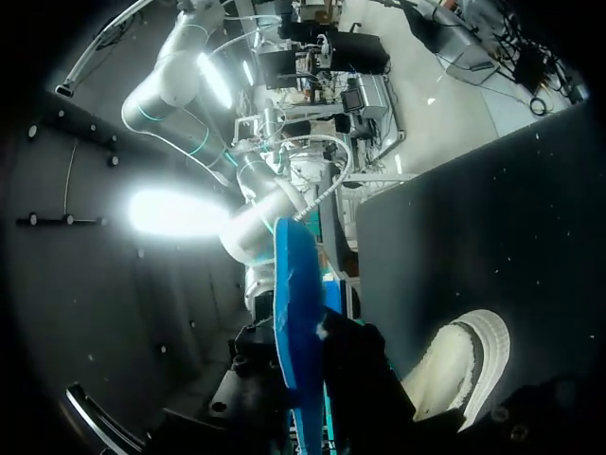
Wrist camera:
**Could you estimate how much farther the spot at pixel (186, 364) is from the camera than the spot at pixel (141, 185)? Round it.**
0.3 m

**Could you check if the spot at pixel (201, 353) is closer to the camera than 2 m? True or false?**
false

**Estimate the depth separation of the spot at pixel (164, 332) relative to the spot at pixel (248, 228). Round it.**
1.6 m

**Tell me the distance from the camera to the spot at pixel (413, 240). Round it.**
0.3 m

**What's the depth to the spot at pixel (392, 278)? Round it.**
0.4 m

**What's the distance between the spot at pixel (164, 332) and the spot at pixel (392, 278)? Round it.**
3.0 m

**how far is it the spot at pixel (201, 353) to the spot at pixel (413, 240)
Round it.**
3.7 m

